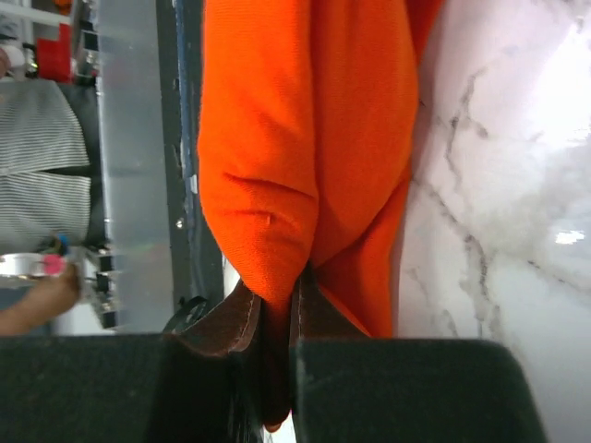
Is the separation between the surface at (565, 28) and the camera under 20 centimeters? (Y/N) Y
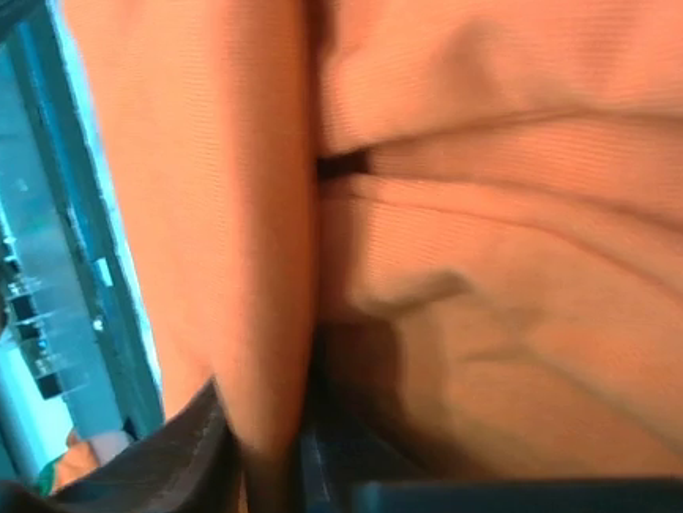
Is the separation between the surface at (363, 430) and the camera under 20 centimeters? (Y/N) Y
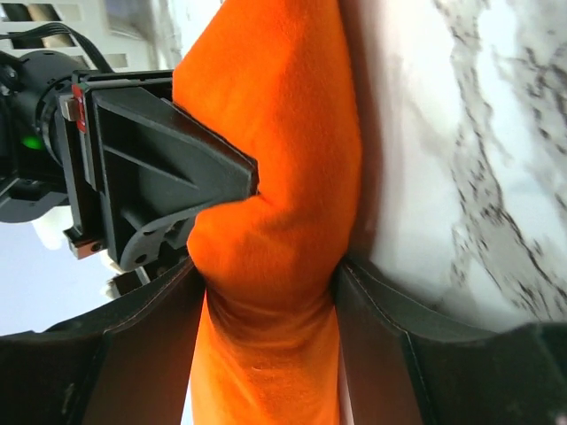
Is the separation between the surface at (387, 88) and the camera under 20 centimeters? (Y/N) Y
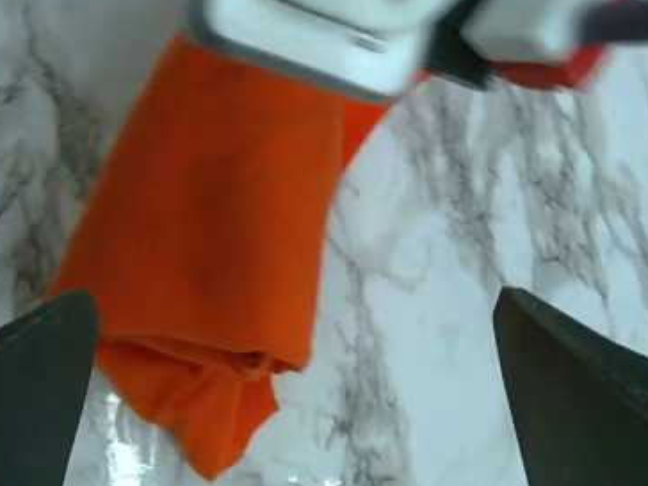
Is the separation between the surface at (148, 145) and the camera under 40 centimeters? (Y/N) Y
